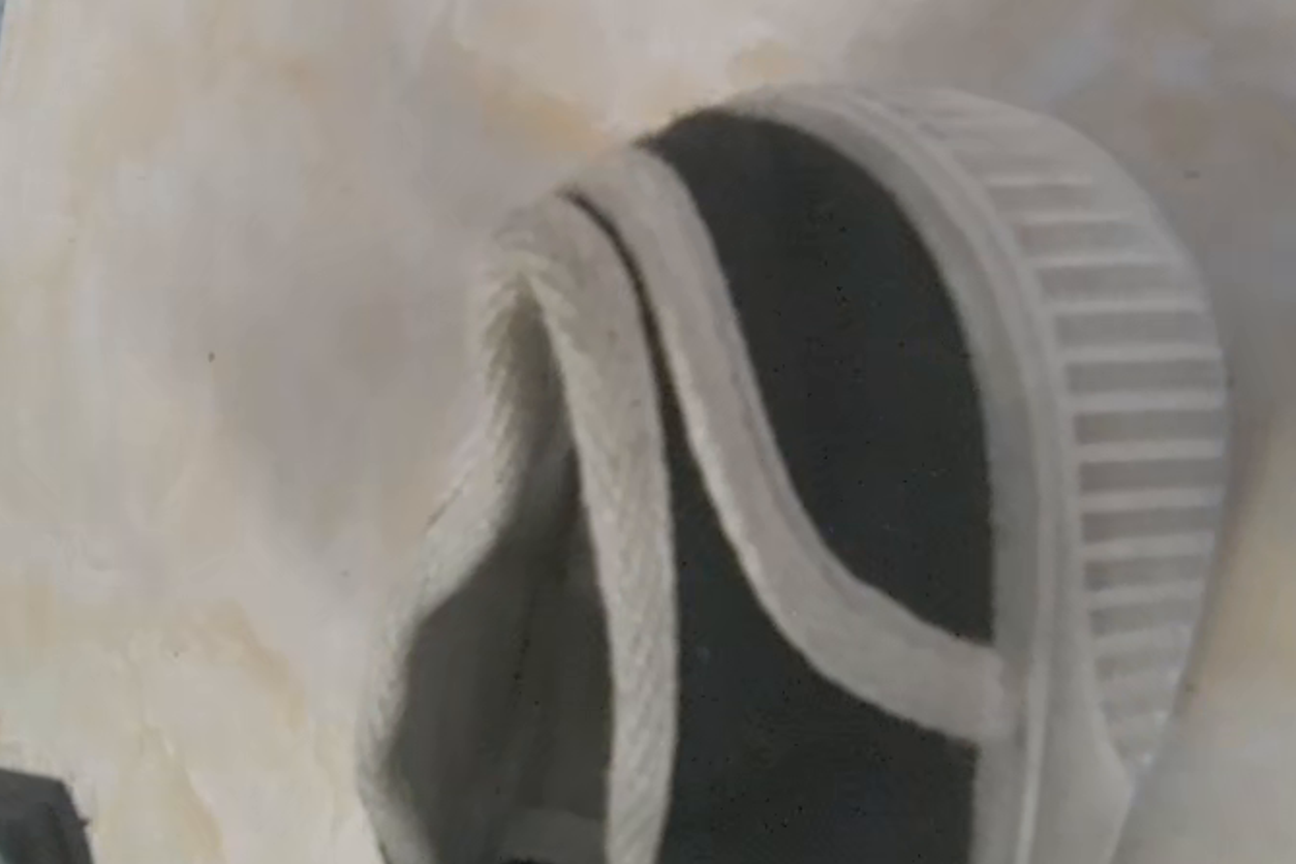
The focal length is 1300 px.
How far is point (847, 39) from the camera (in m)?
0.187
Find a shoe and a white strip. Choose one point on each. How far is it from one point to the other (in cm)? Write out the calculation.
Shoe: at (820, 545), depth ≈ 11.1 cm
White strip: at (897, 659), depth ≈ 11.4 cm
Difference in the image plane ≈ 1.2 cm
Depth difference = 11.4 − 11.1 = 0.3 cm
Distance = √(difference in the image plane² + depth difference²) = √(1.2² + 0.3²) = 1.2 cm
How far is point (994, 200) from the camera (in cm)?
12.7
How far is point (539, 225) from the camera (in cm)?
11.4
